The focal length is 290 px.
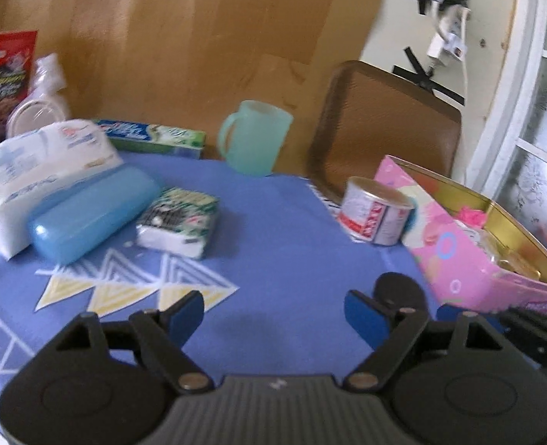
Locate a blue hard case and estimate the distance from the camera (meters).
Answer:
(94, 218), 0.185 meters

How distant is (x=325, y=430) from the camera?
1.69 inches

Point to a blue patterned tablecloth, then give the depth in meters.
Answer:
(282, 233), 0.291 meters

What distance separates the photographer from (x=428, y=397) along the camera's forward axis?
0.048 meters

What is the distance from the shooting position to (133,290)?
0.172 m

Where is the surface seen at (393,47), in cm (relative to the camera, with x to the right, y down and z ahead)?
(23.4, -34.8, 45.2)

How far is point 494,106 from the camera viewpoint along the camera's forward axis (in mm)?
538

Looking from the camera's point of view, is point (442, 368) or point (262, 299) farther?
point (262, 299)

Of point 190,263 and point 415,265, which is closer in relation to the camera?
point 190,263

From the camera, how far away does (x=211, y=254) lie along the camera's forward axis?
0.230 metres

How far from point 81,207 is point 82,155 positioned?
6.1cm

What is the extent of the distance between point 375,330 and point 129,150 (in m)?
0.420

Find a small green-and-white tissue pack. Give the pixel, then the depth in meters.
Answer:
(178, 225), 0.212 meters

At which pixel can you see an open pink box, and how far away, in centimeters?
(474, 268), 20.9 centimeters

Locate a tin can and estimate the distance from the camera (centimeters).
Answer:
[377, 209], 30.2 centimeters

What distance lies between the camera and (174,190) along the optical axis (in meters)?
0.260

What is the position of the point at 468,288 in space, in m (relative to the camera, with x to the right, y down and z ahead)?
(0.178, 0.060, 0.213)

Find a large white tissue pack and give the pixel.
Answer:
(32, 172)

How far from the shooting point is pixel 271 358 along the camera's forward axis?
15.8 cm

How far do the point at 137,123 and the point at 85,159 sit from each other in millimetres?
226

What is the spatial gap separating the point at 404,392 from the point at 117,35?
0.558 metres

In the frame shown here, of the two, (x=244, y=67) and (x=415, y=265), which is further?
(x=244, y=67)

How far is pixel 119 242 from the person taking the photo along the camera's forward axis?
20.8 centimetres
